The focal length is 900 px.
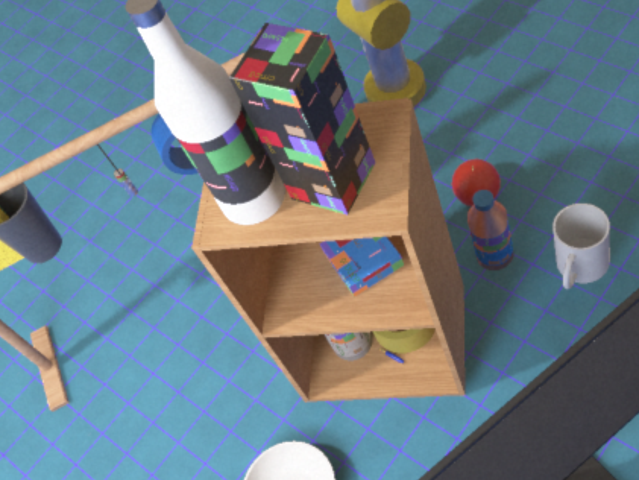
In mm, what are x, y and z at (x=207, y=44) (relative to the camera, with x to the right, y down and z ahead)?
(-232, -405, 1880)

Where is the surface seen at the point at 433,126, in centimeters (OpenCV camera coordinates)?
(20.4, -20.3, 160.6)

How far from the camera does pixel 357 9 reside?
1476 mm

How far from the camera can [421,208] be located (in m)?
1.06

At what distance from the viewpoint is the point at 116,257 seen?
1641 mm

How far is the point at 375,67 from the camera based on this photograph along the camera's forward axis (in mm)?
1582

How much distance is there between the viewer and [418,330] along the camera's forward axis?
133.8 cm

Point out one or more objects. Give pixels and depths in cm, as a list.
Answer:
- mug (582, 233): 138.9 cm
- bottle (208, 119): 87.3 cm
- box (305, 116): 85.2 cm

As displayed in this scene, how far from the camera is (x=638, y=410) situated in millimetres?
1157

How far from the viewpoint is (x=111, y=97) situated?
1.87m

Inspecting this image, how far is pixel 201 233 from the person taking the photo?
3.377ft
